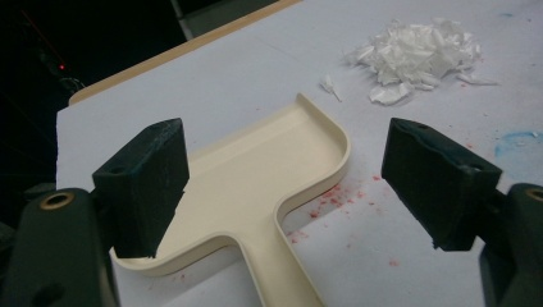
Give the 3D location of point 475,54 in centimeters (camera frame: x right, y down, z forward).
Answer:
(19.2, -9.4, 25.9)

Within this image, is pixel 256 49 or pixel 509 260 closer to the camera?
pixel 509 260

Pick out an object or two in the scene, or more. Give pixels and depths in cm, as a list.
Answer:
- dustpan (256,186): 20.3 cm

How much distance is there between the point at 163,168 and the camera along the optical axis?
0.276ft

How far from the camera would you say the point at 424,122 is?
213 mm

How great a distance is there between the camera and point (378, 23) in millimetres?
343

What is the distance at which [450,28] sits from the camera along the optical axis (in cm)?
28.8

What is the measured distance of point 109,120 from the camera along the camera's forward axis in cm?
31.8

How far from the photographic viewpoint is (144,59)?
66.39 inches

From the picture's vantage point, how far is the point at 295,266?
0.155 metres

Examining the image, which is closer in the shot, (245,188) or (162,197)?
(162,197)

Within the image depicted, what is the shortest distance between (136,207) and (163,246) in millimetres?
130

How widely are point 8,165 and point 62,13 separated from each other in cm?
89.4

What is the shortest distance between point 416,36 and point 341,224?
21.9 centimetres

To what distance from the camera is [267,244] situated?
16.8cm

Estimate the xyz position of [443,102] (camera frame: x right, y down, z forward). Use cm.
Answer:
(13.9, -4.1, 22.3)

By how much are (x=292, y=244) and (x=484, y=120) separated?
16.7cm

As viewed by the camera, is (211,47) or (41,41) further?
(41,41)
